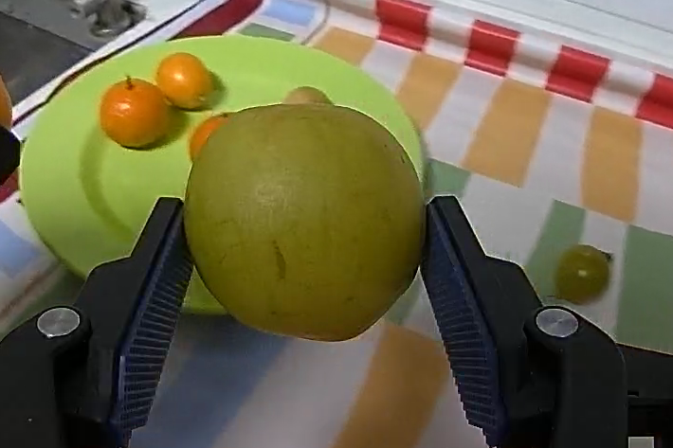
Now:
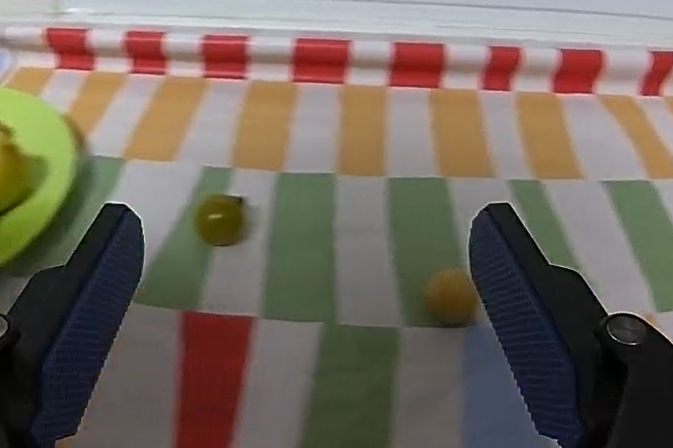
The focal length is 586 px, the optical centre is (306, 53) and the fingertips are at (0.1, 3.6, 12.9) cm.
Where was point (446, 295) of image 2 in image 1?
out of view
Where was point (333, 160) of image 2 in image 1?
out of view
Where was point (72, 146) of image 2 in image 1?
[416, 143]
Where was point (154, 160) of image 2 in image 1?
[499, 180]
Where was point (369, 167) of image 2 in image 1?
out of view
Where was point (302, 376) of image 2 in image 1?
out of view
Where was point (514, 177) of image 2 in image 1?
out of view
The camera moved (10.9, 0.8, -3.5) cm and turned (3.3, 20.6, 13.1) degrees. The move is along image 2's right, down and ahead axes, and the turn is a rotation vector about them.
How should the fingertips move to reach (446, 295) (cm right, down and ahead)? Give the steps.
In image 1: out of view, so can't triangulate
Estimated depth ≈ 25.4 cm
Right of the camera ≈ 6.6 cm
Down from the camera ≈ 11.4 cm
Offset = (right, down, depth) − fingertips = (6.6, 11.4, 25.4) − (0.1, 3.6, 12.9) = (6.5, 7.8, 12.5) cm
If I closed now, would that point be between the fingertips? no
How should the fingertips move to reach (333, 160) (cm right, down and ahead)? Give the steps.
In image 1: out of view, so can't triangulate
Estimated depth ≈ 37.5 cm
Right of the camera = (x − centre x) × depth ÷ focal length = (333 − 306) × 37.5 ÷ 586 = 1.7 cm
Down from the camera = (y − centre y) × depth ÷ focal length = (160 − 53) × 37.5 ÷ 586 = 6.8 cm
Offset = (right, down, depth) − fingertips = (1.7, 6.8, 37.5) − (0.1, 3.6, 12.9) = (1.6, 3.2, 24.6) cm
If I closed now, would that point be between the fingertips? no
